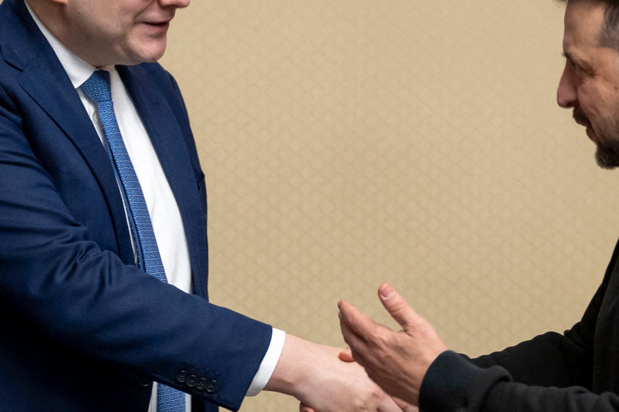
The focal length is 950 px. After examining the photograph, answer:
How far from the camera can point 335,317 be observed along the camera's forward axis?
290cm

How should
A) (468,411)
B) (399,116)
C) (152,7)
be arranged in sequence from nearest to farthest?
(468,411), (152,7), (399,116)

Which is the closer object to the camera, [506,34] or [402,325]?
[402,325]

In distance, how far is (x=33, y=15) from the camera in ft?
5.35

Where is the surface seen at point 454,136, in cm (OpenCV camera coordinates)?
(44, -21, 289)

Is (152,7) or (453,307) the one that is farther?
(453,307)

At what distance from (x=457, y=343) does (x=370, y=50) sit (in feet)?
3.11

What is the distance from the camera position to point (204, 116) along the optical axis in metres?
2.80

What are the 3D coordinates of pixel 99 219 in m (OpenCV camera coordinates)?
(-0.34, 0.02, 1.54)

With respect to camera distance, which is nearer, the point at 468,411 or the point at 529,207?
the point at 468,411

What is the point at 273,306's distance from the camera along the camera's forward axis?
2.89 metres

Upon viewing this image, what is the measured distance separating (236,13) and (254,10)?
0.18 ft

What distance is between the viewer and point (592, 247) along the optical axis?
9.78 ft

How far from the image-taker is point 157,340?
1.47 meters

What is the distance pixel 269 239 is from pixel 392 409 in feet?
3.78

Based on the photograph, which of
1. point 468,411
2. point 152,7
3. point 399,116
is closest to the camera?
point 468,411

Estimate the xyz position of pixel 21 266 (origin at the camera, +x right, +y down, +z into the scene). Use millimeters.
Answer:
(-423, 88, 1415)

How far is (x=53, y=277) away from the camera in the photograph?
1.42 metres

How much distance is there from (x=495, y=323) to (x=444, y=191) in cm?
45

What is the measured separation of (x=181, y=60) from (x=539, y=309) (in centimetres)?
134

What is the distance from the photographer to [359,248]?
2.89 m

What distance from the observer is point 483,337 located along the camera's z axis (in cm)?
299

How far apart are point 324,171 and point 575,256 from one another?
32.8 inches
